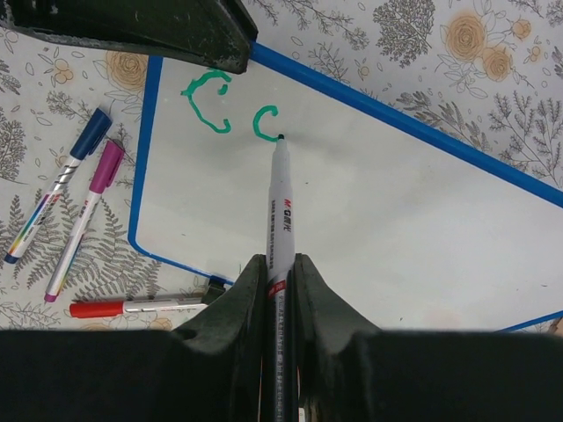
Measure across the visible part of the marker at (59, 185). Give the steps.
True span ≈ 14.0 cm
Opposite edges: (10, 263), (105, 114)
Span in pixels = √((105 − 10)² + (263 − 114)²) = 177 px
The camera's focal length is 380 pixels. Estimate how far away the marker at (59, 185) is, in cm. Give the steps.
Distance from the camera = focal length × true span / span in pixels = 380 × 14.0 / 177 = 30.1 cm
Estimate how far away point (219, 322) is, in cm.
8.2
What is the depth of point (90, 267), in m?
0.318
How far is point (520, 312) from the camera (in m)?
0.274
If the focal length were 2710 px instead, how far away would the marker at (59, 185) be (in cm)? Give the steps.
Distance from the camera = focal length × true span / span in pixels = 2710 × 14.0 / 177 = 214.4 cm
